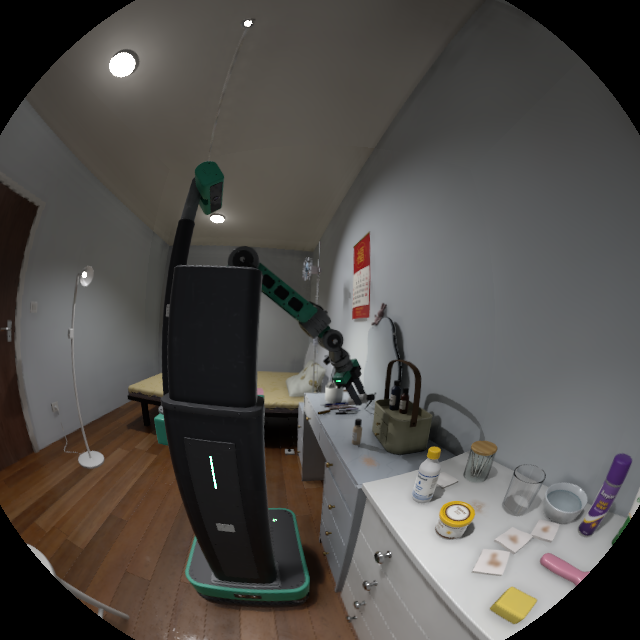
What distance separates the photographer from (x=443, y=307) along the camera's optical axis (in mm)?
764

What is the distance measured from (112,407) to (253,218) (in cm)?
312.1

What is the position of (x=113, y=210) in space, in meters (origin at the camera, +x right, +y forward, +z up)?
(-2.443, 1.589, 1.296)

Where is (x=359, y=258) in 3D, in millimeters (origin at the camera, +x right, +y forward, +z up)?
(301, 1638, 469)

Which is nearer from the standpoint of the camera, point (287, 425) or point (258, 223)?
point (287, 425)

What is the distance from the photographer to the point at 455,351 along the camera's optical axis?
686 millimetres

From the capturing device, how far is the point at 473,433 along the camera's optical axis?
1.760ft

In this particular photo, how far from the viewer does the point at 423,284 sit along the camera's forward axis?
0.895 metres

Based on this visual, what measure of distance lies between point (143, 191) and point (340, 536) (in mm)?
3221

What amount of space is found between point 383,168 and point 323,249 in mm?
1843

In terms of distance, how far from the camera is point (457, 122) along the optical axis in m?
0.530

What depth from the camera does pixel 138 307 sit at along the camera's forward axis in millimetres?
2552

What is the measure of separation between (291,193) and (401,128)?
4.600 ft

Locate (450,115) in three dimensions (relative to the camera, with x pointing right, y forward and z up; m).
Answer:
(0.567, 0.552, 0.889)

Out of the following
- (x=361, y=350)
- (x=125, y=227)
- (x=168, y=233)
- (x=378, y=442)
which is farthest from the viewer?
(x=168, y=233)

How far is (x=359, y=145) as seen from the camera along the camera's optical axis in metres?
1.335

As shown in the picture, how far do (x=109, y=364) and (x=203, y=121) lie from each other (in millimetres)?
2784

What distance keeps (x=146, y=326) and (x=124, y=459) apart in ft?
7.722

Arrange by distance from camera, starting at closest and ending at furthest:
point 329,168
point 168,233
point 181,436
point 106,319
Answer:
1. point 181,436
2. point 329,168
3. point 106,319
4. point 168,233

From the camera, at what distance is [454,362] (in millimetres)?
685

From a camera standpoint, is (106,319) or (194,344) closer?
(194,344)

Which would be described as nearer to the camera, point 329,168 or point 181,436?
point 181,436

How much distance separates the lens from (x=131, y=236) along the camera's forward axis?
6.922ft
